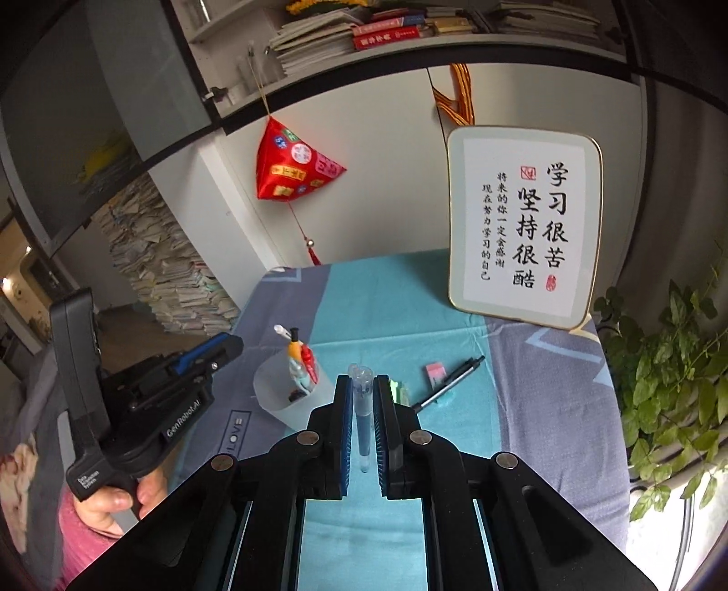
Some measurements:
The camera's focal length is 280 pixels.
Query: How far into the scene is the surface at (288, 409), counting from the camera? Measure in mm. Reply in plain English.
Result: From the viewpoint of this photo, the surface at (288, 409) is 234 millimetres away.
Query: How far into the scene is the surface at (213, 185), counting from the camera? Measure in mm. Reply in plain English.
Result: From the viewpoint of this photo, the surface at (213, 185) is 588 millimetres away.
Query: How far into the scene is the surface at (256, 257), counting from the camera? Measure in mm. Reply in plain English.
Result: From the viewpoint of this photo, the surface at (256, 257) is 759 millimetres away.
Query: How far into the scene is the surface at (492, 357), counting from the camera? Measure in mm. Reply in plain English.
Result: From the viewpoint of this photo, the surface at (492, 357) is 305 millimetres away.
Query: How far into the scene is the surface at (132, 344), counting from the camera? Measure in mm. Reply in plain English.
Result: From the viewpoint of this photo, the surface at (132, 344) is 1619 millimetres away.
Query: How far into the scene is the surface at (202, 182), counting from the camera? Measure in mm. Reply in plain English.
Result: From the viewpoint of this photo, the surface at (202, 182) is 585 millimetres away.
